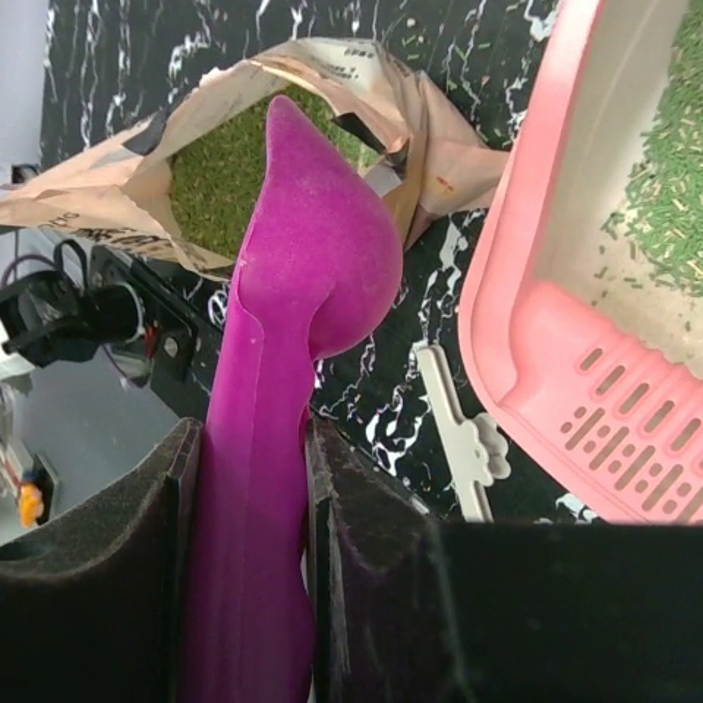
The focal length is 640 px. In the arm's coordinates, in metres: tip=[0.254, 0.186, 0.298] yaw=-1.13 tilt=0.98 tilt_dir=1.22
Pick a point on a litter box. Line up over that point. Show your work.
Litter box: pixel (621, 394)
Going straight down, the gripper lands at: (587, 323)
Gap right in the image: about 0.019 m
Gap up in the image: about -0.029 m
Image right, in the arm's axes = (cos(yaw), sin(yaw)) = (cos(-1.13), sin(-1.13)) = (0.427, -0.904)
Image up, in the arm's axes = (-sin(yaw), cos(yaw)) = (0.904, 0.427)
Move = gap right * image right + gap up * image up = 0.019 * (0.427, -0.904) + (-0.029) * (0.904, 0.427) = (-0.018, -0.030) m
Goal = tip + move = (0.254, 0.186) + (-0.018, -0.030) = (0.236, 0.156) m
Length of the move = sqrt((-0.018)^2 + (-0.030)^2) = 0.035 m
Lined up already (within 0.02 m)? 0.035 >= 0.02, so no
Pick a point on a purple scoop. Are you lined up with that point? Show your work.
Purple scoop: pixel (320, 264)
Going straight down, the gripper lands at: (587, 323)
Gap right in the image: about -0.007 m
Gap up in the image: about 0.037 m
Image right, in the arm's axes = (cos(yaw), sin(yaw)) = (cos(-1.13), sin(-1.13)) = (0.427, -0.904)
Image up, in the arm's axes = (-sin(yaw), cos(yaw)) = (0.904, 0.427)
Move = gap right * image right + gap up * image up = -0.007 * (0.427, -0.904) + 0.037 * (0.904, 0.427) = (0.030, 0.022) m
Goal = tip + move = (0.254, 0.186) + (0.030, 0.022) = (0.284, 0.208) m
Length of the move = sqrt(0.030^2 + 0.022^2) = 0.037 m
Lined up (within 0.02 m)? 0.037 >= 0.02, so no
